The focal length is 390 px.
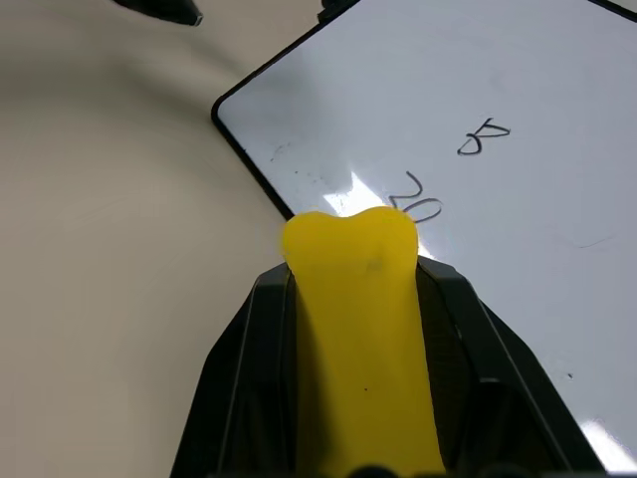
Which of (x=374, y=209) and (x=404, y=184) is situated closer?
(x=374, y=209)

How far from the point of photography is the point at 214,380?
62 millimetres

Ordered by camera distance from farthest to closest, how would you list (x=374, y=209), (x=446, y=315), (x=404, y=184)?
(x=404, y=184) → (x=374, y=209) → (x=446, y=315)

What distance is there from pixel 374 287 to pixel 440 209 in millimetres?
79

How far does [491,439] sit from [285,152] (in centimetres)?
15.1

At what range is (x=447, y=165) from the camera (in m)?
0.162

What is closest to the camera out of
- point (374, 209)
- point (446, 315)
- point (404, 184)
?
point (446, 315)

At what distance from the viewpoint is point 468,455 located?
0.067 meters

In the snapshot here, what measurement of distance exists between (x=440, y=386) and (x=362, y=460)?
21 millimetres

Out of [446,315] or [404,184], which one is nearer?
[446,315]

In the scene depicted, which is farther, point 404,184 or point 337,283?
point 404,184

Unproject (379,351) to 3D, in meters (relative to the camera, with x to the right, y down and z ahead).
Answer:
(0.014, 0.024, 0.082)

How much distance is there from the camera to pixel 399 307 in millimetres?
86

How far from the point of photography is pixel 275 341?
0.065m

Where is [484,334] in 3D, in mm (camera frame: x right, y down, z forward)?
(28, 16, 65)

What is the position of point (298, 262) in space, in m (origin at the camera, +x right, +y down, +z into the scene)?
(-0.004, 0.005, 0.091)

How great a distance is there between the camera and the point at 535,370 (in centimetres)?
6.2

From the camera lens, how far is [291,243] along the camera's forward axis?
0.308 feet

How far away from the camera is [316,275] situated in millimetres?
89

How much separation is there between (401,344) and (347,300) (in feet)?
0.048

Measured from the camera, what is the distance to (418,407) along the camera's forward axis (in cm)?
7.9

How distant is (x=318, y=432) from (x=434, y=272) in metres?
0.041
